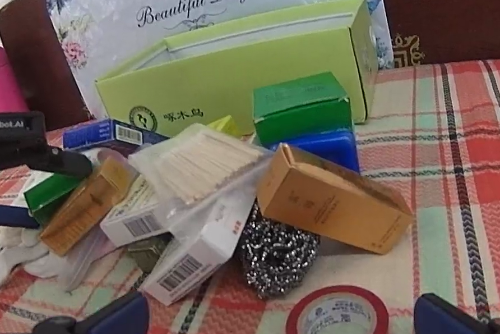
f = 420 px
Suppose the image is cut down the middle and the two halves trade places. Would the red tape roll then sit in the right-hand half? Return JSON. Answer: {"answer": "no"}
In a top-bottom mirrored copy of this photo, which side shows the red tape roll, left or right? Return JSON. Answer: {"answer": "right"}
